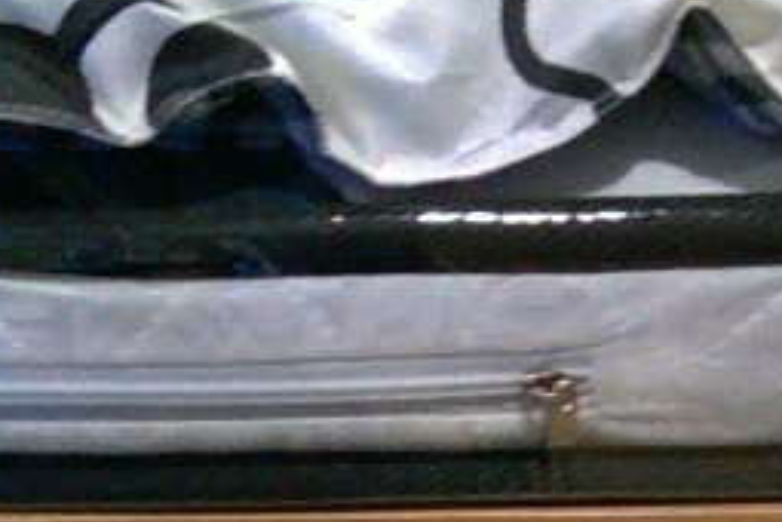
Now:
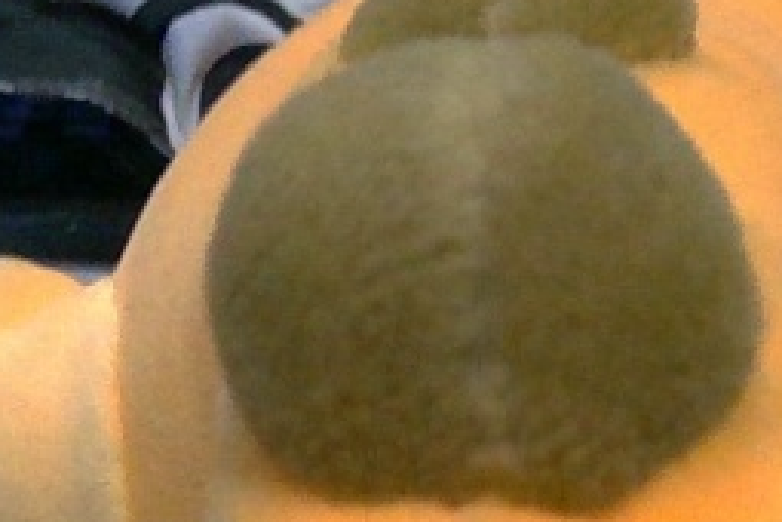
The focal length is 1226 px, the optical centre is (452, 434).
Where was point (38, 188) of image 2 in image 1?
out of view
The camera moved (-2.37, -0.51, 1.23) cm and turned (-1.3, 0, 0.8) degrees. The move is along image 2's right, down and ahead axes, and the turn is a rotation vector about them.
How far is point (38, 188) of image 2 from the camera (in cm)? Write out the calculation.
Match in image 1: out of view, so can't triangulate
Depth by eye ≈ 27.0 cm
